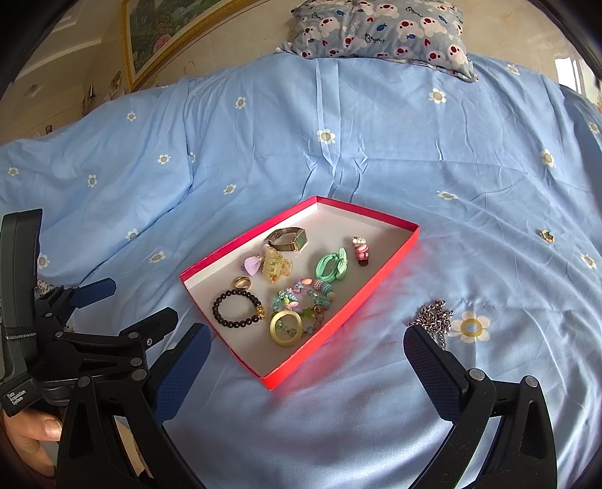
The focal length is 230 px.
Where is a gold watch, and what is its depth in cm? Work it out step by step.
Pixel: (288, 240)
Edge pixels: (266, 239), (307, 239)
Size in pixels = 307 − 266 = 41 px
Actual size ≈ 6.6 cm
Distance from the camera = focal length × actual size ÷ size in pixels = 230 × 6.6 ÷ 41 = 37.0 cm
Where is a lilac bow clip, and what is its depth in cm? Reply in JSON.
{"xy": [251, 264], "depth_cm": 30.3}
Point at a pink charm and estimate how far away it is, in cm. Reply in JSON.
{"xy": [361, 248], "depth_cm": 30.3}
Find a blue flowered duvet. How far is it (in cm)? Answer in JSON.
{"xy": [451, 158], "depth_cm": 41.8}
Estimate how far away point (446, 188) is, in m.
0.407
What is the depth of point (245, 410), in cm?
16.1
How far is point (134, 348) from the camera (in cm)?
10.2
